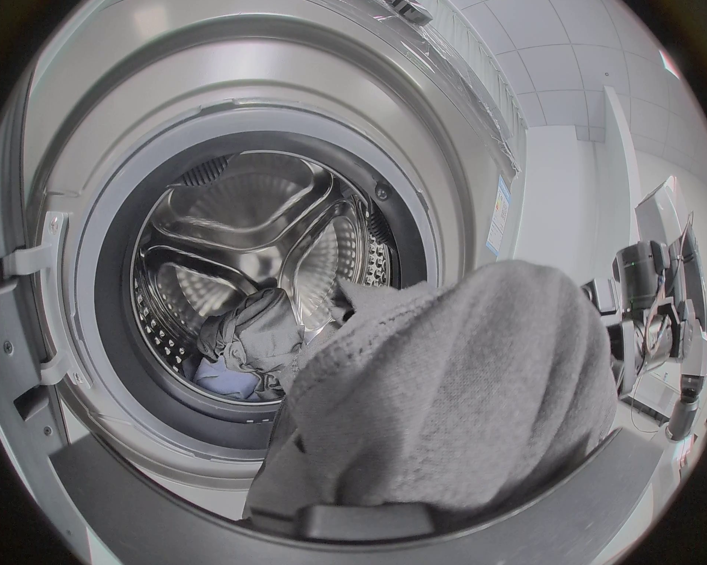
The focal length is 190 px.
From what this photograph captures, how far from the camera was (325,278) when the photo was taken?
1.610 feet

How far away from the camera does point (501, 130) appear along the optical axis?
176 mm

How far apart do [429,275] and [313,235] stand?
305mm

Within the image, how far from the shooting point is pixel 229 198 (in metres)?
0.31

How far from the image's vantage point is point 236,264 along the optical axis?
1.116 ft

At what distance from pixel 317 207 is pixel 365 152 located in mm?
317

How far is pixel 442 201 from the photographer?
174 millimetres

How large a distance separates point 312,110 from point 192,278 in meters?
0.39

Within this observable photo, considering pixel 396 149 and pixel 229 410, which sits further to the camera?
pixel 229 410

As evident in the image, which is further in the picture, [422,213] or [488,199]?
[488,199]

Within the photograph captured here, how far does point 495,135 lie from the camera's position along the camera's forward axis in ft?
0.58

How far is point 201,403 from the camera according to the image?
16.2 centimetres

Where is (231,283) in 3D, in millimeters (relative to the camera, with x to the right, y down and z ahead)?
(-246, 1, 347)

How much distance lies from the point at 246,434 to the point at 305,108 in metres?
0.30

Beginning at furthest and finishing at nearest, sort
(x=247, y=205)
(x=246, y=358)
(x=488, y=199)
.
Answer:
(x=247, y=205), (x=246, y=358), (x=488, y=199)

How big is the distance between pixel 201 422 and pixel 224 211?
0.34 metres

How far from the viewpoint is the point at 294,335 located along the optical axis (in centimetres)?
27.2

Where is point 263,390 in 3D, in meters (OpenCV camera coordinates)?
(-0.131, 0.158, 0.241)

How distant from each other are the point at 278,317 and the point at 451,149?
331 millimetres

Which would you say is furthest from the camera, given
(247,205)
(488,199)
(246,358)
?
(247,205)

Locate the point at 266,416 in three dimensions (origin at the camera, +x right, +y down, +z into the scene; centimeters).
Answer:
(-11.1, 17.3, 20.3)

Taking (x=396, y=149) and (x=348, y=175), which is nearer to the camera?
(x=396, y=149)

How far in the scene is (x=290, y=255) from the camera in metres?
0.39
